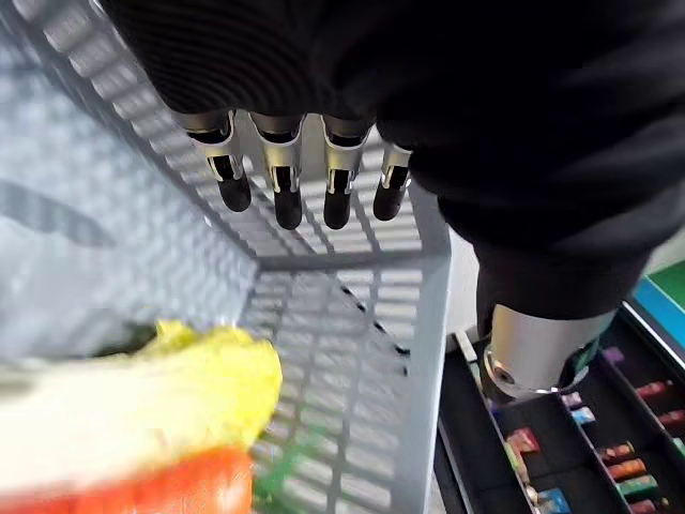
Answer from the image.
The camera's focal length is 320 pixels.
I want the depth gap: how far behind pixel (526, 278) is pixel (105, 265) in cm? About 13.1 cm
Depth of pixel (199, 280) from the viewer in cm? About 29.6 cm
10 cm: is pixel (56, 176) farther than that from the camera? Yes
